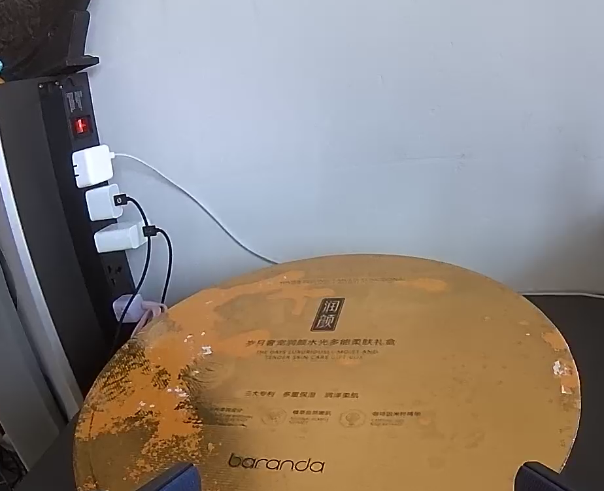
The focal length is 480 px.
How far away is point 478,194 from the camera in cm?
57.5

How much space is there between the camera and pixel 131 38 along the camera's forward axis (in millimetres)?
620

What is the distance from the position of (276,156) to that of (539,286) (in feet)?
1.266

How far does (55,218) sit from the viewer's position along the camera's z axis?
0.592 meters

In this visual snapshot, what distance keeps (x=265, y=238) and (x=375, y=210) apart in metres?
0.158

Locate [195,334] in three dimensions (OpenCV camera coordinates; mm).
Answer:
(-91, 72, 397)

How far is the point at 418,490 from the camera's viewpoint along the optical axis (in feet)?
0.700

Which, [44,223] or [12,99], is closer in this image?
[12,99]

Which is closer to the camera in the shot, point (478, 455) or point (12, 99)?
point (478, 455)

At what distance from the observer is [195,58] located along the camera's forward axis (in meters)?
0.611

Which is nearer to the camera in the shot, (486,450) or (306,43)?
(486,450)

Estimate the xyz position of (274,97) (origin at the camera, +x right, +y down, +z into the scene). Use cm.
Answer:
(-3.9, -19.2, 60.5)

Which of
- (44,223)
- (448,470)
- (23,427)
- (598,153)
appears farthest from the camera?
(23,427)

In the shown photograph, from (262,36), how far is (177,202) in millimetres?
260

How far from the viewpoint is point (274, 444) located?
10.37 inches

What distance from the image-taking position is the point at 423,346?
32.5 centimetres

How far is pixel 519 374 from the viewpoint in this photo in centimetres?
27.8

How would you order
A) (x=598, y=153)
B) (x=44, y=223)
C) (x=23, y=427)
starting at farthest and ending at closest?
(x=23, y=427), (x=44, y=223), (x=598, y=153)

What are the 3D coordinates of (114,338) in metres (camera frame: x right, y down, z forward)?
(-0.275, 0.123, 0.660)

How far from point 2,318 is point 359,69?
0.550 meters

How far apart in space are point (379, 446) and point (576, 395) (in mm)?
126

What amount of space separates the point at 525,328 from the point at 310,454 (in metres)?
0.184

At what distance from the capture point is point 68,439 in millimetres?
467
